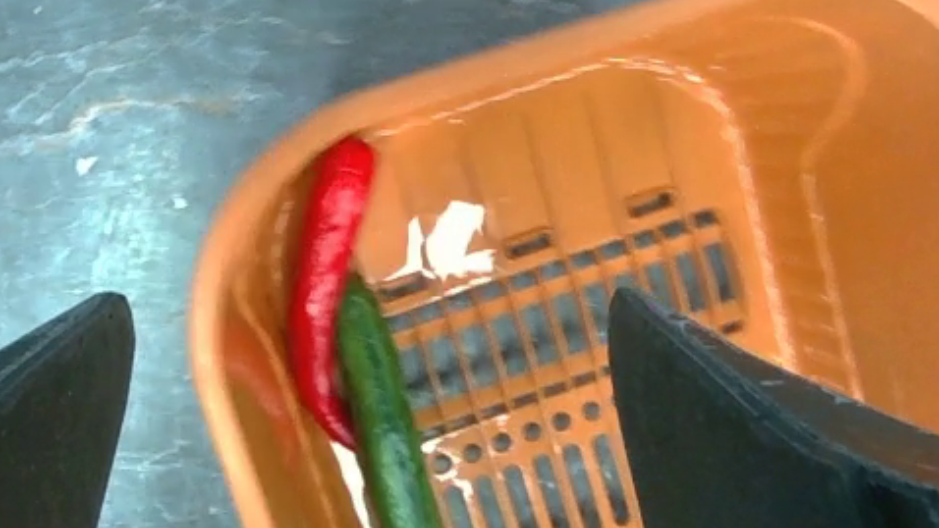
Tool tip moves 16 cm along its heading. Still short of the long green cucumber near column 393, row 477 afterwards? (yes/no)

No.

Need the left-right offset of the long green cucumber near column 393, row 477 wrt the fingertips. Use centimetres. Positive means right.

+0.9

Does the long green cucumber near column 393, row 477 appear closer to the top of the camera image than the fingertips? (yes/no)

No.

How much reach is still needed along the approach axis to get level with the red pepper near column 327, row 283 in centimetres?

13.1

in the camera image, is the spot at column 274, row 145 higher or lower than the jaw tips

Higher.

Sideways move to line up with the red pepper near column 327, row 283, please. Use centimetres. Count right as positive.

-2.0

